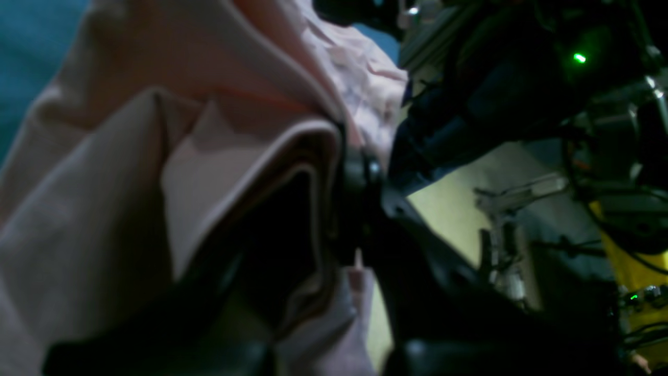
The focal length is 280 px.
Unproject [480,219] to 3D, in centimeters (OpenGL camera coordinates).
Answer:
(96.2, -19.5, -193.5)

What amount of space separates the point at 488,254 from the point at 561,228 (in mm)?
1463

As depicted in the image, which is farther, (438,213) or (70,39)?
(438,213)

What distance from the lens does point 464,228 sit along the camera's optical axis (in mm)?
1793

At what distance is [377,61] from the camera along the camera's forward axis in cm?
35.1

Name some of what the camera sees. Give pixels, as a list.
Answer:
- T-shirt [156,198]

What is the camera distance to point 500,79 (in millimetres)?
683

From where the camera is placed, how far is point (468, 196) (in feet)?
6.437

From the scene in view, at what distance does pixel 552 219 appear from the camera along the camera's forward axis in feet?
8.590

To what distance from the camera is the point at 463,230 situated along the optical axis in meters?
1.781

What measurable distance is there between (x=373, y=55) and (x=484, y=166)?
218.4cm

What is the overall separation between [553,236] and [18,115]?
124.99 inches

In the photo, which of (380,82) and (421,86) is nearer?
(380,82)

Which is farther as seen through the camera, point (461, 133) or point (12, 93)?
point (461, 133)

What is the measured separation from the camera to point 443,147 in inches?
34.61

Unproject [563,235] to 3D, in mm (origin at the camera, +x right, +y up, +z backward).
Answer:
(2107, -415, -2643)

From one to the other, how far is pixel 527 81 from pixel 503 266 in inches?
59.30

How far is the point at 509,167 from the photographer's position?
2495 millimetres
